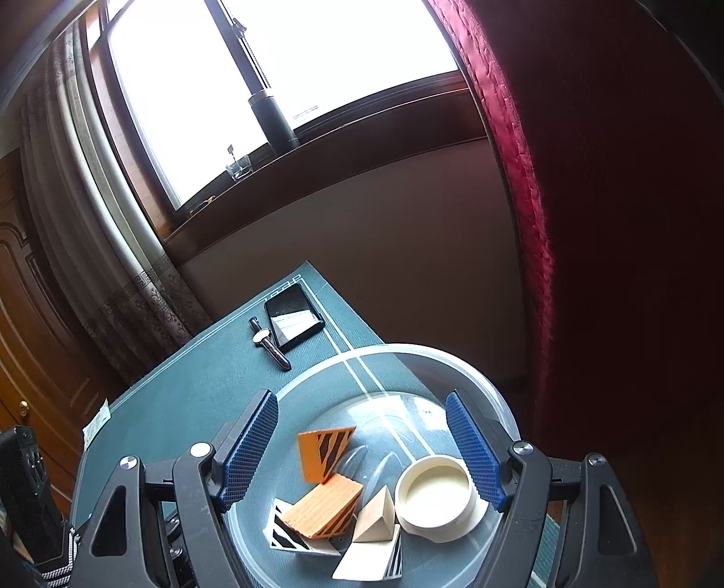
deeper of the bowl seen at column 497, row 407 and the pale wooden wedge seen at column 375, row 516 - The bowl
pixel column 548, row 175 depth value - 24.3cm
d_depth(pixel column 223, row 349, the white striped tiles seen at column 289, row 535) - 30.0cm
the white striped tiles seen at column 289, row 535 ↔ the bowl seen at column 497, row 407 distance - 16.6cm
